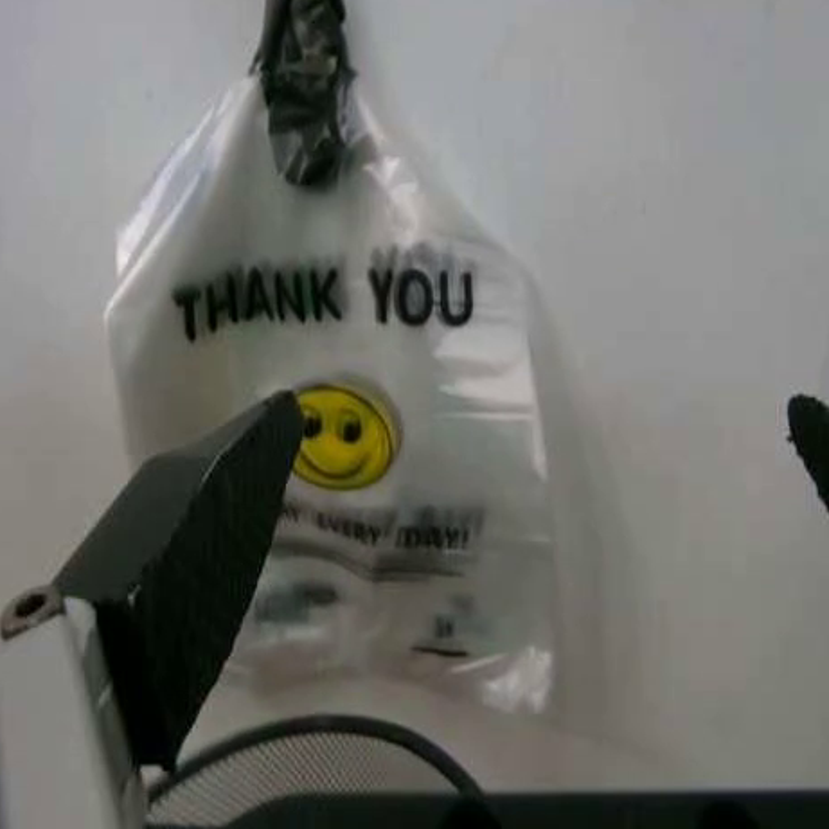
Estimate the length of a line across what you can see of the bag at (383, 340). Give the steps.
Real span ~ 29.0 cm
Edges: (115, 368), (529, 325)
Span in the image = sqrt((529 - 115)**2 + (368 - 325)**2) = 416 px
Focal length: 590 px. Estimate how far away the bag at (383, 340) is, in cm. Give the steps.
Depth = focal length * real span / span in the image = 590 * 29.0 / 416 = 41.1 cm
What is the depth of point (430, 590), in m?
0.451
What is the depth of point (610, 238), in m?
0.436
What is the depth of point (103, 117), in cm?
43.8
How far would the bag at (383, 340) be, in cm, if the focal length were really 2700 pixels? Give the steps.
Depth = focal length * real span / span in the image = 2700 * 29.0 / 416 = 188.2 cm
